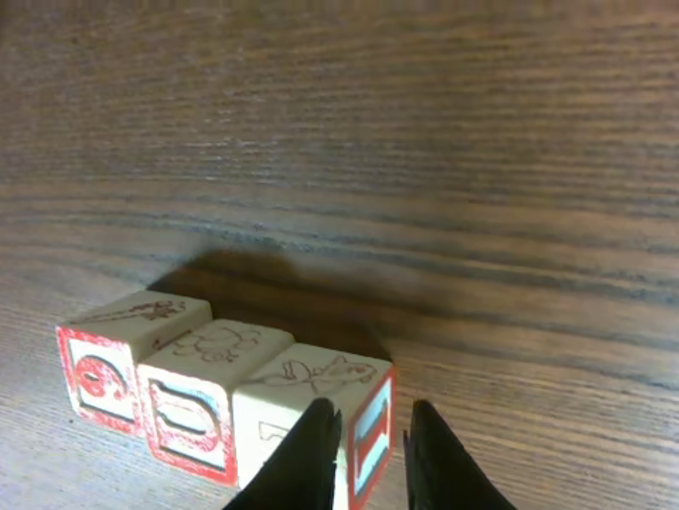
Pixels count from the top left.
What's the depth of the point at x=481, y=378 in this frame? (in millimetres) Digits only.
112
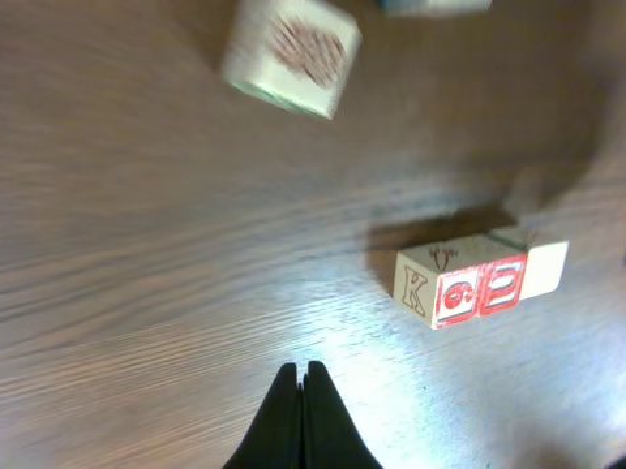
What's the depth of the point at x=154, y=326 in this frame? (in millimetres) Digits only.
172
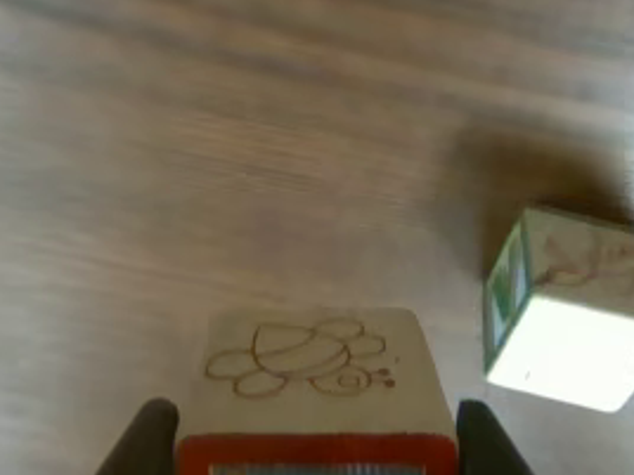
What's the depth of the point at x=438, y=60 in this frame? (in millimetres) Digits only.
158
